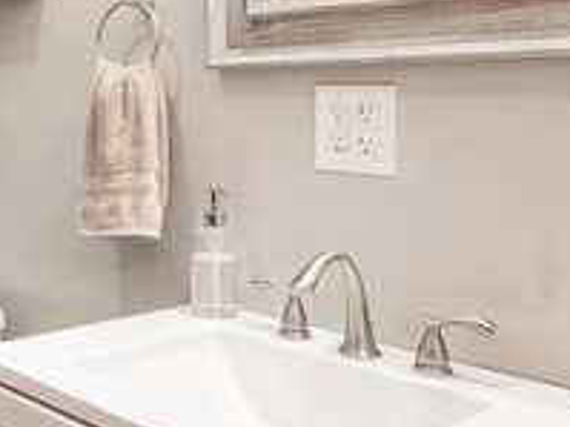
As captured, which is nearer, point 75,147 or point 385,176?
point 385,176

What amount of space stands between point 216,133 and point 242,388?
42cm

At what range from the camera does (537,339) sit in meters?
1.20

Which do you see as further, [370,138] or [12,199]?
[12,199]

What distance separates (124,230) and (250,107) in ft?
0.98

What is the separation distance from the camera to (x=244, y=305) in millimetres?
1467

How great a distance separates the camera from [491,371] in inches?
48.6

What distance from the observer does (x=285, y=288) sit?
1.37 m

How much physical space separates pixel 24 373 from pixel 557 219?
683 millimetres

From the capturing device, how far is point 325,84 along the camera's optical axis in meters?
1.33

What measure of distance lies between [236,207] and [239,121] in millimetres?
142

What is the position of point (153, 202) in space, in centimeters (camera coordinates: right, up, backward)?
(-22, 2, -146)

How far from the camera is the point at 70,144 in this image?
168 centimetres

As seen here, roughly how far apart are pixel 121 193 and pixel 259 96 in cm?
28

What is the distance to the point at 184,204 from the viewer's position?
4.97 ft

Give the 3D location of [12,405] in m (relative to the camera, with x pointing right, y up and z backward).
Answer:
(-0.35, -0.25, -1.09)

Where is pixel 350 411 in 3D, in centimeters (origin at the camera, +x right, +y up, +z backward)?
(7, -25, -121)

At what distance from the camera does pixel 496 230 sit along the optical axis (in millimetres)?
1209

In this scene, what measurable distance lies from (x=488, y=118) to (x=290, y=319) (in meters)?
0.39

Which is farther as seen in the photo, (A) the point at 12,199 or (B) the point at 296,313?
(A) the point at 12,199

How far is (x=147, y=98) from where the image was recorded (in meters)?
1.46
